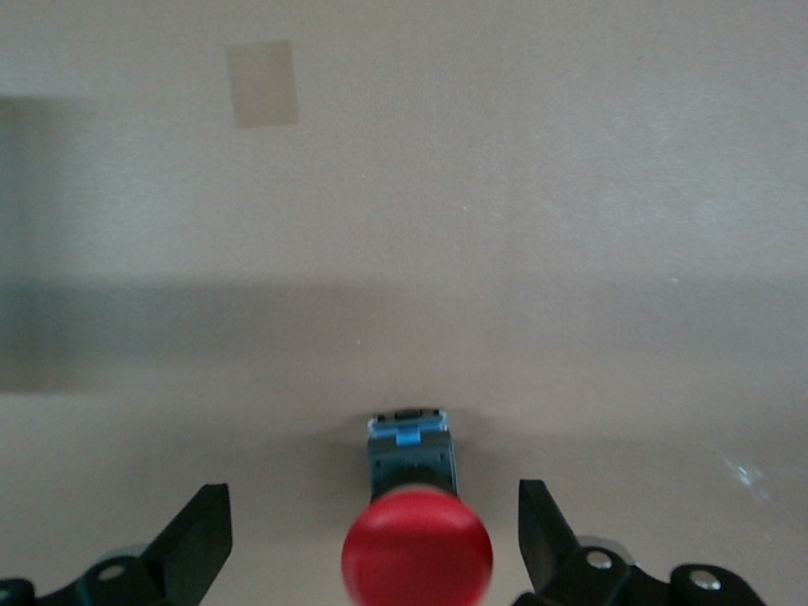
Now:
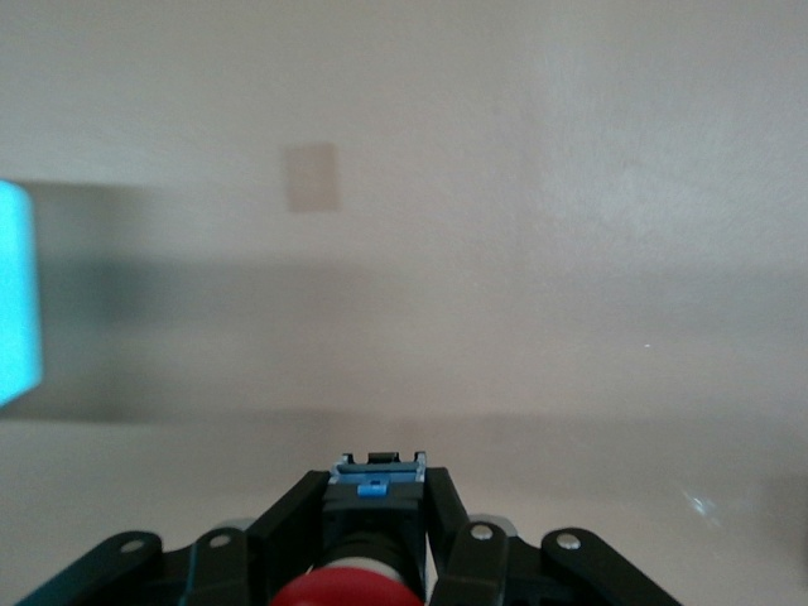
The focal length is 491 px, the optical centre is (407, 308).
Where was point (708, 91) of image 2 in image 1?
out of view
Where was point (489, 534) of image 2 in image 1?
on the gripper
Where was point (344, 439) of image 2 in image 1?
[312, 403]
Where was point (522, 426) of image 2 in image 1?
[526, 382]
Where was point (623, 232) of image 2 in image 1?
[640, 142]
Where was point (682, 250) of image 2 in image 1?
[712, 162]
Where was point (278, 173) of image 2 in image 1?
[224, 81]
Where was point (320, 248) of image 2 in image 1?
[276, 170]
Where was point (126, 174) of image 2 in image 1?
[42, 86]
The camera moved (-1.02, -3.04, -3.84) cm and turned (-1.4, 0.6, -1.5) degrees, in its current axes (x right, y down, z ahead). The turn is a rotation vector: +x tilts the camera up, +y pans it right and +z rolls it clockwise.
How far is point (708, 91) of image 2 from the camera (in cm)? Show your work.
Match in image 1: out of view, so can't triangulate
Depth ≈ 21.2 cm
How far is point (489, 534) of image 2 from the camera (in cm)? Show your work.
Match in image 1: it moves with the camera, so can't triangulate
Depth ≈ 11.6 cm
